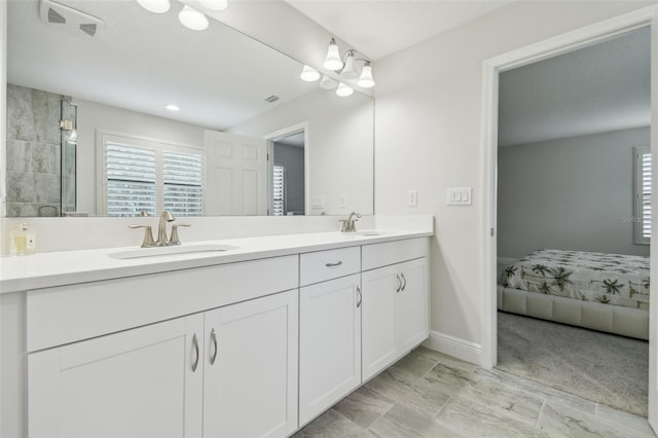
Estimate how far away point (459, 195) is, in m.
2.035
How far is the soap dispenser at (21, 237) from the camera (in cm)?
102.8
